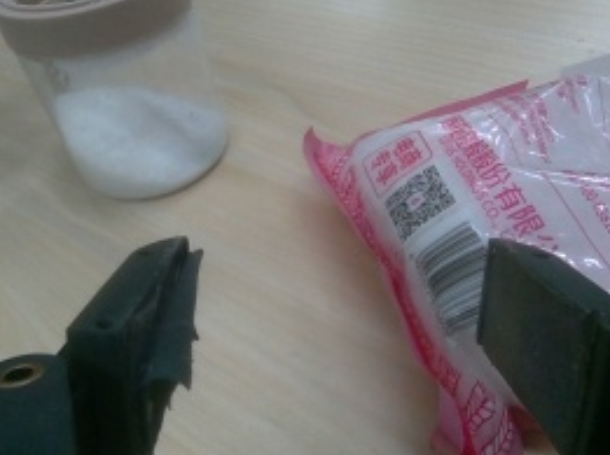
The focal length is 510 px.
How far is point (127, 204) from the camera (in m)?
0.25
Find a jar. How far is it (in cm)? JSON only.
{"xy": [92, 12], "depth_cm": 18.1}
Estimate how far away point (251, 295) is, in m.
0.20
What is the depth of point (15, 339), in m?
0.20
